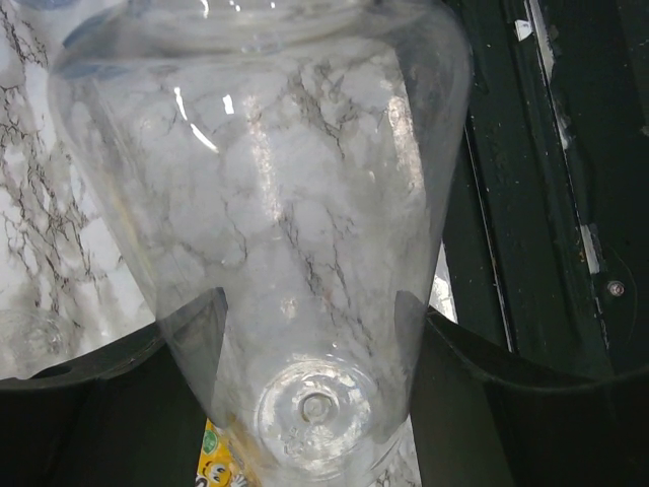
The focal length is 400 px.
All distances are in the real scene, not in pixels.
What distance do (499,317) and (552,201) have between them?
0.094 metres

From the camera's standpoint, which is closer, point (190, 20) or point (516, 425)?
point (516, 425)

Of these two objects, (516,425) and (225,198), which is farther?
(225,198)

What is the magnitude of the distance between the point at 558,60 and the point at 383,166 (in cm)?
15.2

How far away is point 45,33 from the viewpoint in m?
0.319

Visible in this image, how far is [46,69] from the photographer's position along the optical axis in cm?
31.7

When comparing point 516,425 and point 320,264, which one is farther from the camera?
point 320,264

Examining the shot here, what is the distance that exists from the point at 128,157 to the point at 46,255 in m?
0.099

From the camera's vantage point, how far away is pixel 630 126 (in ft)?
0.947

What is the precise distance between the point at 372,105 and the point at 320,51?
2.31 inches

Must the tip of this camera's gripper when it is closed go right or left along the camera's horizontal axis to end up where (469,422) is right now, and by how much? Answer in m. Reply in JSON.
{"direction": "right", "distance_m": 0.032}

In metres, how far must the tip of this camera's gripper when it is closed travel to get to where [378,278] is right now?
0.165

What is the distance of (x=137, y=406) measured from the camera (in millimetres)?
79

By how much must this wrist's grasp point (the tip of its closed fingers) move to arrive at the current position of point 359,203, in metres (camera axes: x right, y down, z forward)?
(0.031, -0.054, 0.158)

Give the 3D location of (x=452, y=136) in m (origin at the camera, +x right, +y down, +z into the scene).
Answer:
(0.096, -0.085, 0.302)

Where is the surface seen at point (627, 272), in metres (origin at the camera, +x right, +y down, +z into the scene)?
(0.216, 0.017, 0.283)

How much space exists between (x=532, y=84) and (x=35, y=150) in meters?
0.392

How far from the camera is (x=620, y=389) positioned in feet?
0.130

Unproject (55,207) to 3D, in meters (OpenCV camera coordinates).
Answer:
(-0.215, -0.032, 0.311)

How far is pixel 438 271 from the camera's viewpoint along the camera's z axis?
0.295m

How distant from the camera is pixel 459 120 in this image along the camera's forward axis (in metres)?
0.302

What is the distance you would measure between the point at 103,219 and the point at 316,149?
6.92 inches

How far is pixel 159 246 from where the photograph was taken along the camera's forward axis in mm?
317

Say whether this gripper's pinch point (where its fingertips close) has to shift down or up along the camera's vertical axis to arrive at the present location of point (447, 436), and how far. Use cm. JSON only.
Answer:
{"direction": "down", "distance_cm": 2.2}

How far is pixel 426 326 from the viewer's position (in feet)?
0.345
